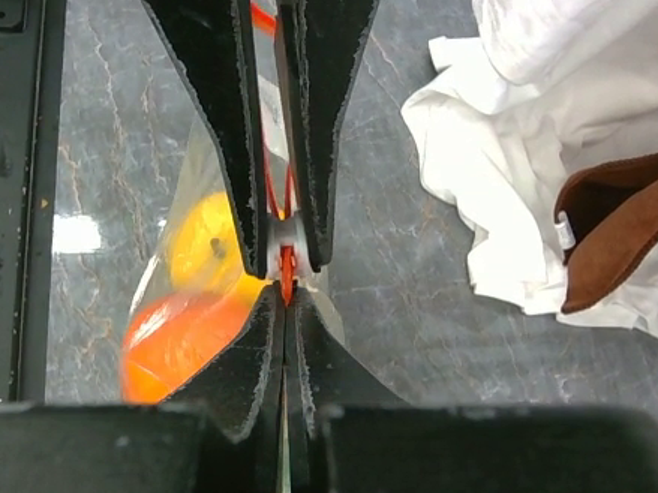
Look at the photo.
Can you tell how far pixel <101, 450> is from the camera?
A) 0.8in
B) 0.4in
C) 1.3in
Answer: C
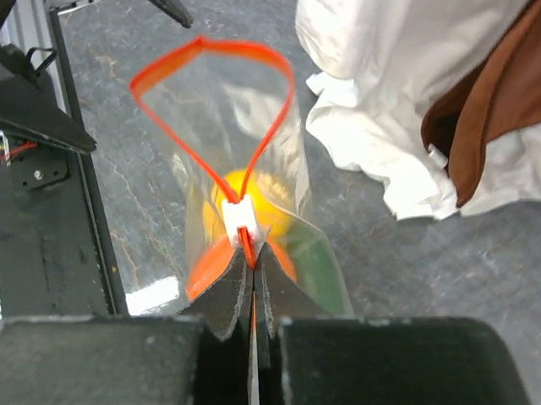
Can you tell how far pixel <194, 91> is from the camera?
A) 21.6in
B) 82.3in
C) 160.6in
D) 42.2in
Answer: A
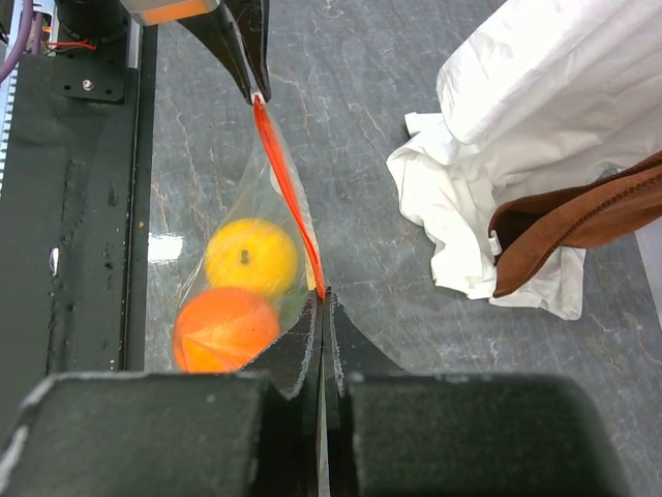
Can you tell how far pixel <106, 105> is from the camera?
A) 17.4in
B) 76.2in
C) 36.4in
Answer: A
